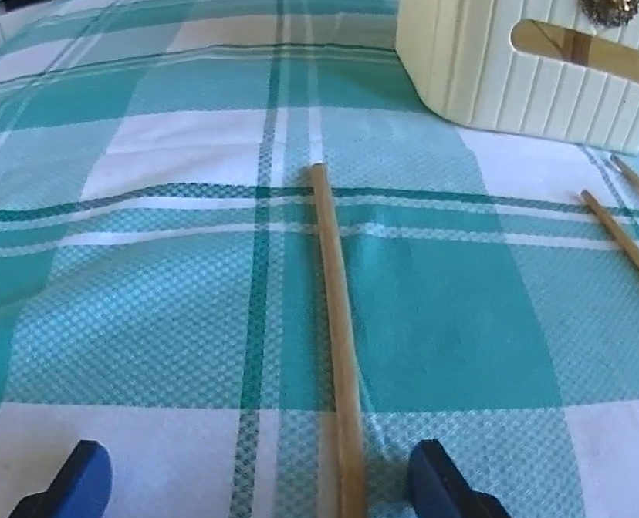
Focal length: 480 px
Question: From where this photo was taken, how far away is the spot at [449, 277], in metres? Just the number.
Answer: 0.164

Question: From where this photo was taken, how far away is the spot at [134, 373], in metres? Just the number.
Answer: 0.130

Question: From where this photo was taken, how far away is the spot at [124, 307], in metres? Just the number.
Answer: 0.147

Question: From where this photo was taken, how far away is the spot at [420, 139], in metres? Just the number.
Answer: 0.227

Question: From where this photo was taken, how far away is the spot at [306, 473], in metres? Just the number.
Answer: 0.113

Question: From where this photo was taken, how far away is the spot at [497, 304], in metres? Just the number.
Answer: 0.157

